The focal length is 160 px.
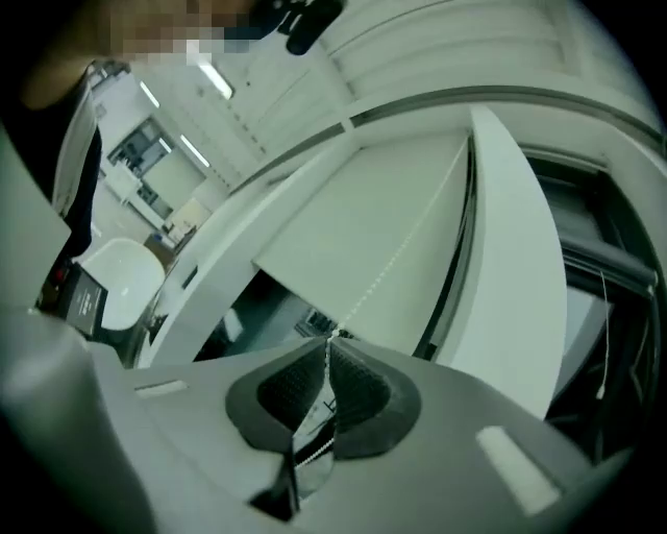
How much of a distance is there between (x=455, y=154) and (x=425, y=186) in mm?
252

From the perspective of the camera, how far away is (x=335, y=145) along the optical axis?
0.851 metres

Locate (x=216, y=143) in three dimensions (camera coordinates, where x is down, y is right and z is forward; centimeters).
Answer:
(-247.9, -242.1, 231.8)

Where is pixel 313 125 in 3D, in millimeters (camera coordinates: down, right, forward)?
(-1188, -175, 1096)

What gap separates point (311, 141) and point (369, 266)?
156.5 cm

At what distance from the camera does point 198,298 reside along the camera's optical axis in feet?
1.731

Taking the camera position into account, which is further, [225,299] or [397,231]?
[225,299]

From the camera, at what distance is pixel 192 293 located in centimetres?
51.2

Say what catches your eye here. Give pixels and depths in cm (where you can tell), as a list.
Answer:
- beads [390,261]
- blind [366,199]: 52.6 cm

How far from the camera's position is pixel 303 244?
530mm

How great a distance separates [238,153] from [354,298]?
3400 mm

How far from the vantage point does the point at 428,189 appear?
402 mm

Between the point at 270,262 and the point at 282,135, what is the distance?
1871 mm

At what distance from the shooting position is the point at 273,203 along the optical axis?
677 millimetres

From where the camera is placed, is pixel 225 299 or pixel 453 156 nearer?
pixel 453 156

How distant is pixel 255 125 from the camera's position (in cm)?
158.1

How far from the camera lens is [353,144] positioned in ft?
3.045
